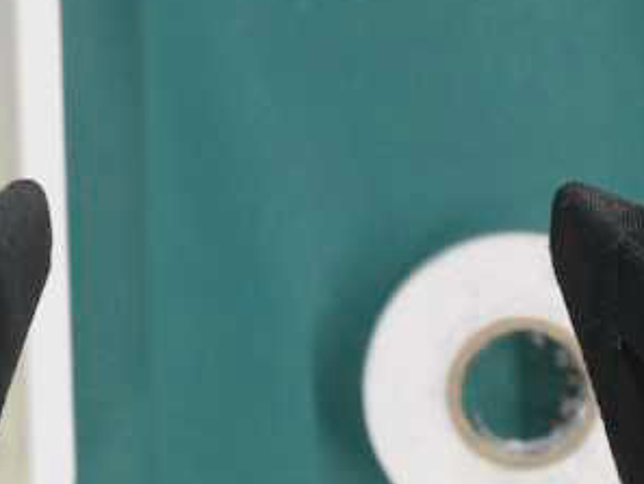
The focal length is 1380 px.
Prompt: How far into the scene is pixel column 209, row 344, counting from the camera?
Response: 35.9 centimeters

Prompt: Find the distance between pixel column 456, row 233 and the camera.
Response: 35.8 centimeters

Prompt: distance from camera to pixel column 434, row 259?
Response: 34.0 centimeters

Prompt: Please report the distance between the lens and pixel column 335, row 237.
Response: 35.8 centimeters

